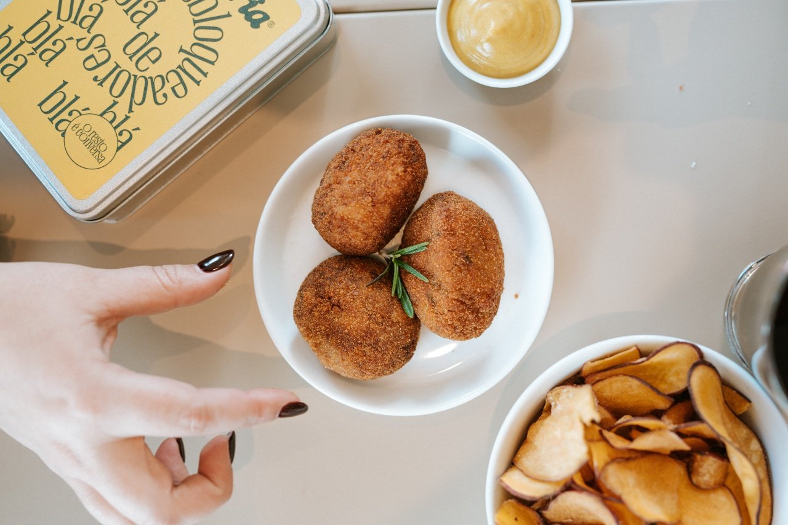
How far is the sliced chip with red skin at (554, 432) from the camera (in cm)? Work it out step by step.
Edges: (589, 385), (540, 481)
Physical span ≈ 4.7 cm
Span in pixels = √((589 - 540)² + (481 - 385)²) = 108 px
Focal length ≈ 840 px
Distance = focal length × physical span / span in pixels = 840 × 4.7 / 108 = 36.6 cm
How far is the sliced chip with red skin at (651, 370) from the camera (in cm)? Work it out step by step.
Edges: (591, 384), (694, 344)
Physical span ≈ 4.9 cm
Span in pixels = √((694 - 591)² + (384 - 344)²) = 110 px
Distance = focal length × physical span / span in pixels = 840 × 4.9 / 110 = 37.4 cm
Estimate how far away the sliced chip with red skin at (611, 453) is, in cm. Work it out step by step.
Edges: (594, 475), (640, 452)
Physical span ≈ 2.2 cm
Span in pixels = √((640 - 594)² + (475 - 452)²) = 51 px
Distance = focal length × physical span / span in pixels = 840 × 2.2 / 51 = 36.2 cm
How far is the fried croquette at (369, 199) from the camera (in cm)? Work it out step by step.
Edges: (398, 130), (338, 252)
Physical span ≈ 6.4 cm
Span in pixels = √((398 - 338)² + (252 - 130)²) = 136 px
Distance = focal length × physical span / span in pixels = 840 × 6.4 / 136 = 39.5 cm
